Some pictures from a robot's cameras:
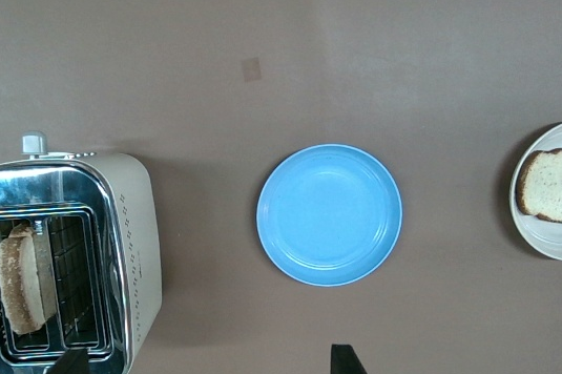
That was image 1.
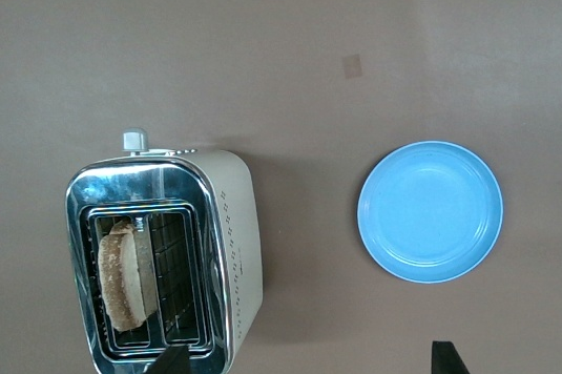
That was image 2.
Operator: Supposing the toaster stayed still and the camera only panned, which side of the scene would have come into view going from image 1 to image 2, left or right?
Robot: left
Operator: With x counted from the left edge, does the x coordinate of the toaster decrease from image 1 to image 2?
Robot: no
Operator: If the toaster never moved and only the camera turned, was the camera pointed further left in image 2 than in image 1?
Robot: yes
